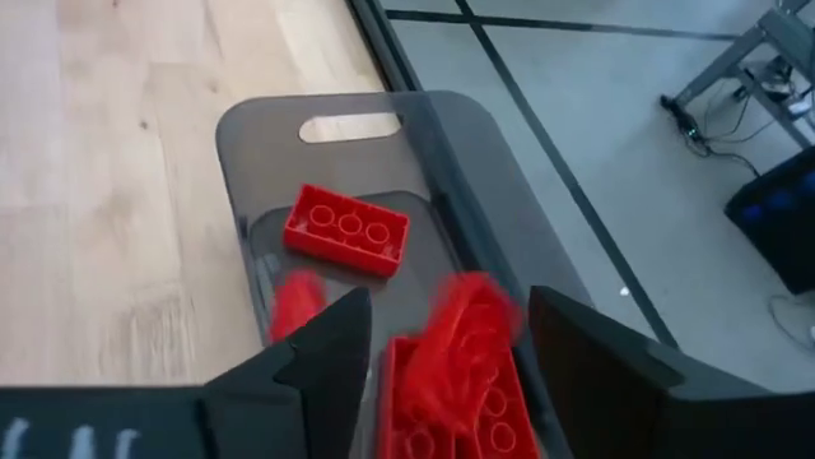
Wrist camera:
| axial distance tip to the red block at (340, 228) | 10.5 cm |
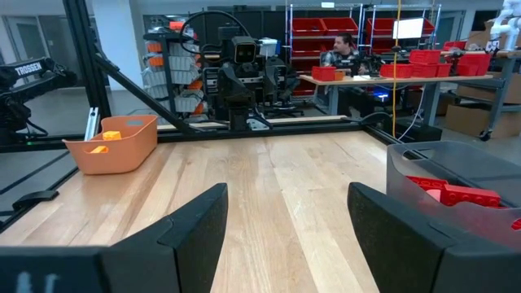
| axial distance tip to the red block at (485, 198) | 21.9 cm |
